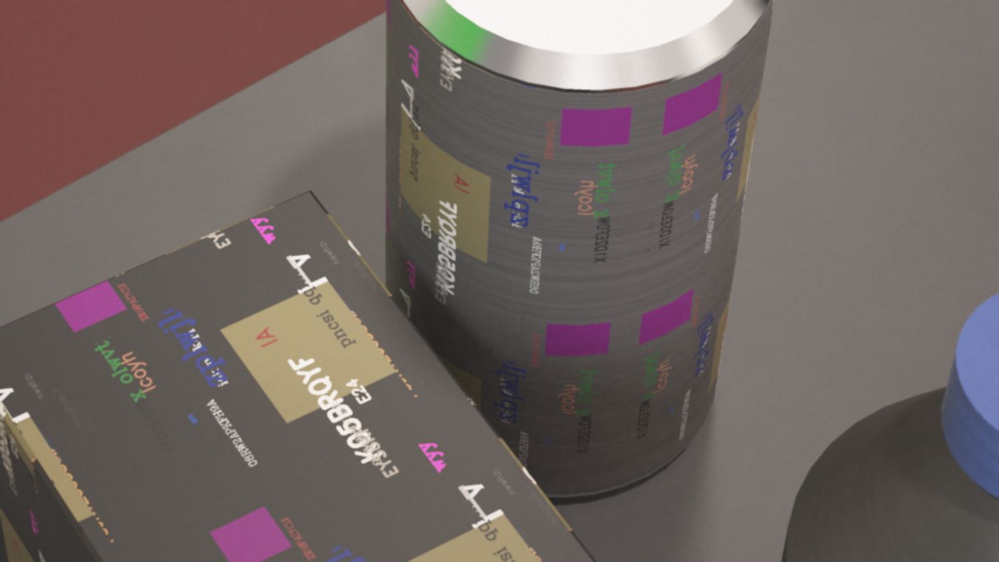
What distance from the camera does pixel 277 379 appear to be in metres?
0.478

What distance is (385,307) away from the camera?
0.489 metres

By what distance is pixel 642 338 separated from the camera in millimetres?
520

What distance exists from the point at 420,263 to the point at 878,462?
130 millimetres

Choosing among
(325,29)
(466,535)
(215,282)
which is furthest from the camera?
(325,29)

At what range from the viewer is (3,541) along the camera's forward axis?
0.518 m

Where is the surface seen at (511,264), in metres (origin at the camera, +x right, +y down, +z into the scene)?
(0.002, -0.003, 0.502)

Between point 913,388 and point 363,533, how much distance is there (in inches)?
6.26

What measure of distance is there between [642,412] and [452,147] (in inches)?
3.06

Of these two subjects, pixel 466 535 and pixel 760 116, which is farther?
pixel 760 116

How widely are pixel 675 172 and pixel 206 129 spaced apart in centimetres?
15.9

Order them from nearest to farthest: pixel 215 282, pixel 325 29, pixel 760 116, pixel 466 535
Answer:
pixel 466 535, pixel 215 282, pixel 760 116, pixel 325 29

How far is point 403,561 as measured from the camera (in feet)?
1.497

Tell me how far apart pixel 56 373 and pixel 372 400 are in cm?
5.3

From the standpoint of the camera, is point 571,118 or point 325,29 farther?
point 325,29

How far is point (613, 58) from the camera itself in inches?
18.31

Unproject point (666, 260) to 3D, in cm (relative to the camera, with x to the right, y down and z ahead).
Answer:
(2.9, -0.4, 50.6)

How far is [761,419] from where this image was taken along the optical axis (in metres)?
0.572

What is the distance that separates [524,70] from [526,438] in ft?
0.319

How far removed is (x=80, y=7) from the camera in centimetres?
152.2

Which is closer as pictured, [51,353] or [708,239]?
[51,353]

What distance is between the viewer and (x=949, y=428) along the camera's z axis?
1.284ft

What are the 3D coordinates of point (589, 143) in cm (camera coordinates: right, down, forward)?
(1.5, -2.3, 47.5)
